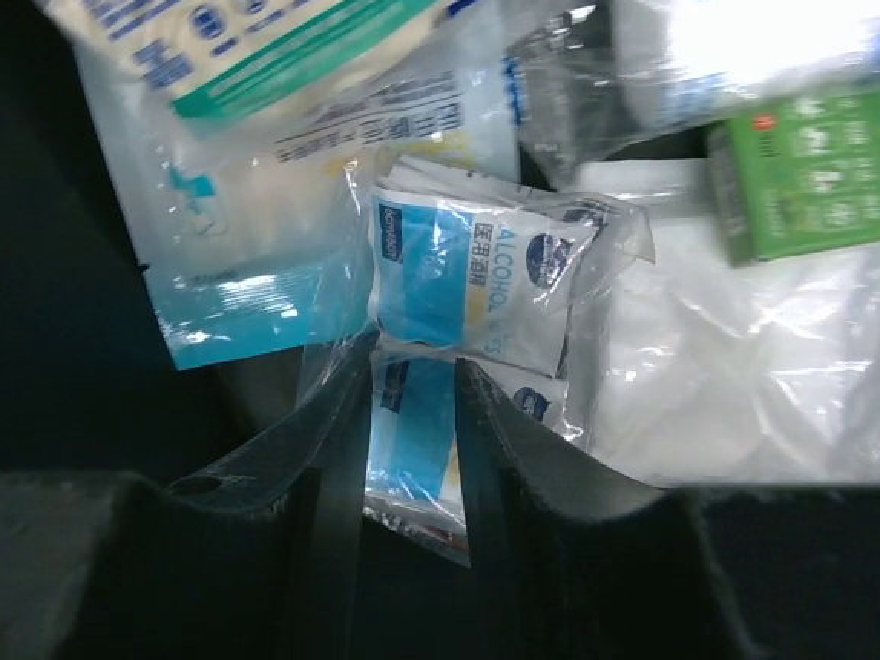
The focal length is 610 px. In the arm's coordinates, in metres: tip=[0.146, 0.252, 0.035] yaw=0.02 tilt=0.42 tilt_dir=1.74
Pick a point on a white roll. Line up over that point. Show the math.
White roll: pixel (728, 19)
Spot straight below the gripper: (410, 371)
Offset right in the image ~ 0.054 m
Offset up in the image ~ 0.080 m
Image right, in the arm's axes = (cos(yaw), sin(yaw)) = (cos(0.02), sin(0.02)) = (1.000, 0.020)
Image up, in the arm's axes = (-sin(yaw), cos(yaw)) = (-0.020, 1.000)
Move = offset right * image right + offset up * image up = 0.054 * (1.000, 0.020) + 0.080 * (-0.020, 1.000) = (0.052, 0.081) m
Goal = tip + move = (0.146, 0.252) + (0.052, 0.081) = (0.198, 0.333) m
Length of the move = sqrt(0.052**2 + 0.081**2) = 0.096 m
Lined up before moving (within 0.02 m)? 0.096 >= 0.02, so no
